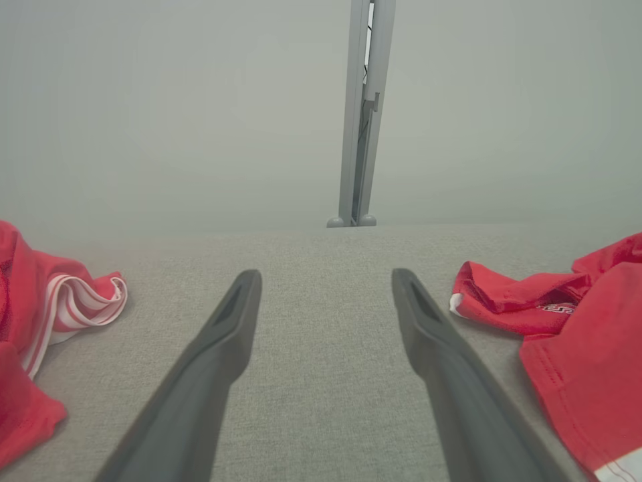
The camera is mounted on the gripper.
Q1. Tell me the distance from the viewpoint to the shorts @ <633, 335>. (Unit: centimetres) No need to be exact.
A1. Around 23 cm

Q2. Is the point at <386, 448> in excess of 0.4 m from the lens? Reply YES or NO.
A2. NO

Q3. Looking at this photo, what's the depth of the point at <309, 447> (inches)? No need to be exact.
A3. Around 8 in

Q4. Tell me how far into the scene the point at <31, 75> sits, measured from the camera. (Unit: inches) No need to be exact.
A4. Around 22 in

